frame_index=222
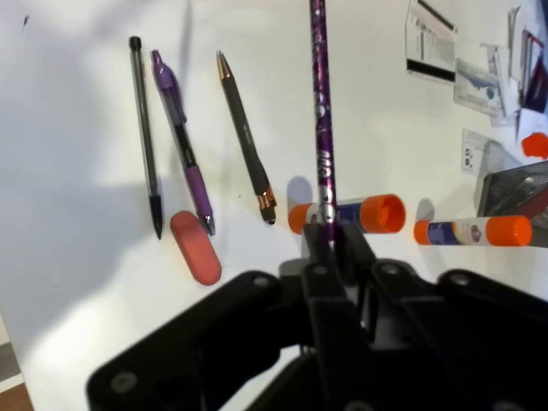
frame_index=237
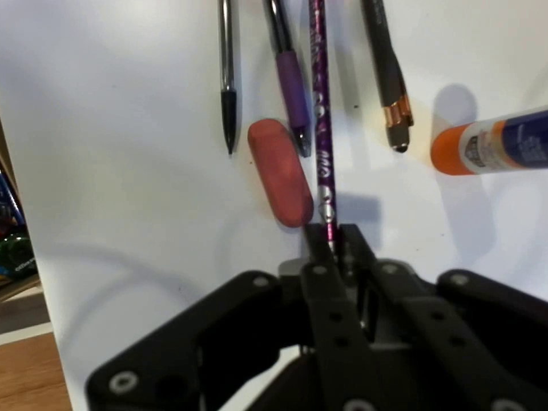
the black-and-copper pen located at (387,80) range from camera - 23.4 cm.
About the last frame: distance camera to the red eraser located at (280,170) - 21.6 cm.
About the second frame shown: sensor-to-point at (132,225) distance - 21.2 cm.
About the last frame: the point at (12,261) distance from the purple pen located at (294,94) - 35.3 cm.
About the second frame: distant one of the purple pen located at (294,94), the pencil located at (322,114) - The purple pen.
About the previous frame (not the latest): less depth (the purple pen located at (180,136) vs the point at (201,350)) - The point at (201,350).
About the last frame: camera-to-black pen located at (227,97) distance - 21.5 cm.
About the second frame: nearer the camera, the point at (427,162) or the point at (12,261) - The point at (427,162).
